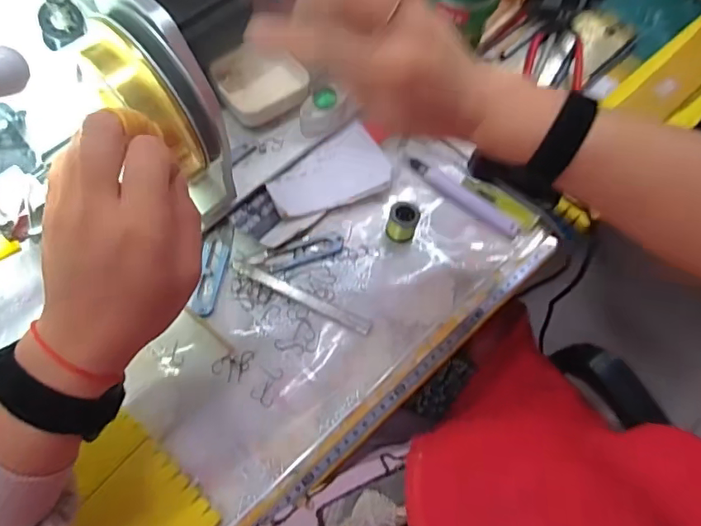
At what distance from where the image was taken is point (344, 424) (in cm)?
42.0

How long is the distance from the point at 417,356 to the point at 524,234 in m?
0.16

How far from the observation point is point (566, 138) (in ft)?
1.05

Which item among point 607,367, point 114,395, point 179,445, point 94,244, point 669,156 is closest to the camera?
point 94,244

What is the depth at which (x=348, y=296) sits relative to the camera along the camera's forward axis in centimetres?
46.1

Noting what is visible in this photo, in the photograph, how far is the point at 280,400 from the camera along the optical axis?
1.389 ft

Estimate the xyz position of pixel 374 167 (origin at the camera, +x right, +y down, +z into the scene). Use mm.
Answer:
(23, -93, 504)

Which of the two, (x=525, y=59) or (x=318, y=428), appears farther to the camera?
(x=525, y=59)

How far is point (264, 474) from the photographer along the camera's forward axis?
1.317 feet

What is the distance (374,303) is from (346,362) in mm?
58

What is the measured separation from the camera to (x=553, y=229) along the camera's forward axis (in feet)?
1.64

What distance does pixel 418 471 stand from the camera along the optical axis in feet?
1.09

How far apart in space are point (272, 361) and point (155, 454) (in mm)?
112

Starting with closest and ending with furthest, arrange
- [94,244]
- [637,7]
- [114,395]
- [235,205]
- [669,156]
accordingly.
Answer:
[94,244], [114,395], [669,156], [235,205], [637,7]

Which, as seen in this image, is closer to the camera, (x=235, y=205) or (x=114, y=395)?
(x=114, y=395)

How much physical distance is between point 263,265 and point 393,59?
0.24 meters

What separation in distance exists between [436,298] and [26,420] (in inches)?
12.72

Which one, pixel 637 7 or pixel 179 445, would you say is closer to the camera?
pixel 179 445

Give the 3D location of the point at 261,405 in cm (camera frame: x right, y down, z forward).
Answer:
(-7.2, 11.5, 42.1)

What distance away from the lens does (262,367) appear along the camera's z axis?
1.420ft

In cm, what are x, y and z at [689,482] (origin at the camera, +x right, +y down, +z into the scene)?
(14.1, 9.2, 23.1)

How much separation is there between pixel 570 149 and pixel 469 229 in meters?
0.18

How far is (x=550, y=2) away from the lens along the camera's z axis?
0.58 metres
